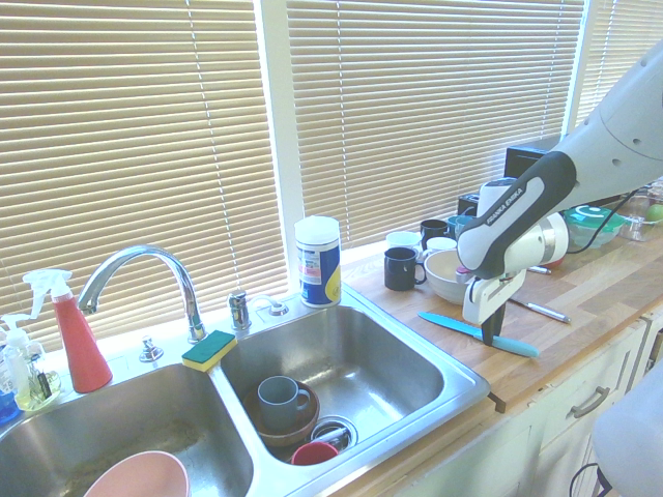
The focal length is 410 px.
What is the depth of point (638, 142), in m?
0.43
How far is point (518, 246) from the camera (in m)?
0.63
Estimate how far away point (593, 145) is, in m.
0.47
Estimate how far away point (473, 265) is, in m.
0.65
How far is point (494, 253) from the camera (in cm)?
61.2
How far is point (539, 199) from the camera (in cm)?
52.2
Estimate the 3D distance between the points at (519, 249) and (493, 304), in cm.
19.5
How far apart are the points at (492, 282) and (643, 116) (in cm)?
40.3
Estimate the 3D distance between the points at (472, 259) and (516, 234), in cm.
9.0
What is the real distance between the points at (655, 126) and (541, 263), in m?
0.29
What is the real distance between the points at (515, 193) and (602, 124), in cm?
12.7
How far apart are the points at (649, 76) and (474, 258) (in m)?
0.31
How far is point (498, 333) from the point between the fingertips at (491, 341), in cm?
2.2
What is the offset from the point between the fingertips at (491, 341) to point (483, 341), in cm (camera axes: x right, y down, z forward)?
-2.2, -0.3, -1.3
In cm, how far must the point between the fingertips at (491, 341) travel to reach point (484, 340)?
2.8
